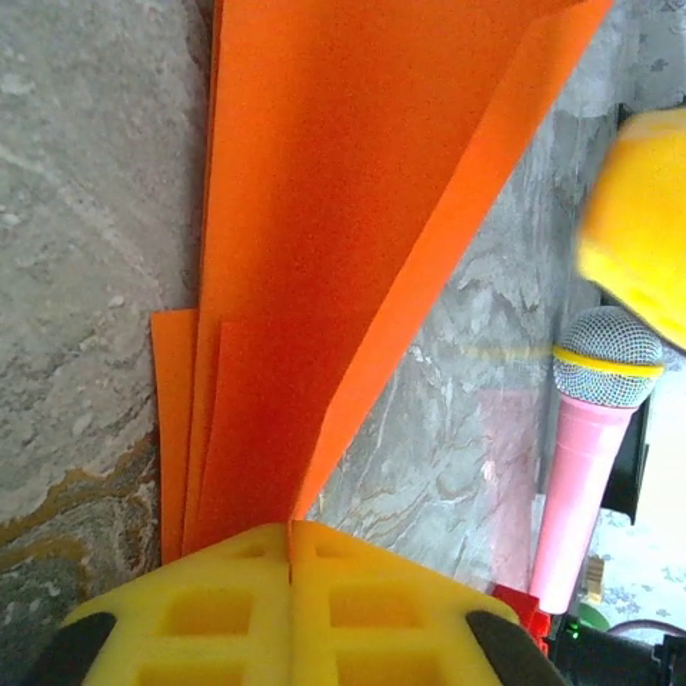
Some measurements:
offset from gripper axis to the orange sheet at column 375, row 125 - right 1.3 cm, then up 6.5 cm
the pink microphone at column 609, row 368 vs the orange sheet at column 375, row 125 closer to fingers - the orange sheet
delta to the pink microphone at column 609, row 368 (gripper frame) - right 16.2 cm, then down 5.9 cm, then forward 17.9 cm
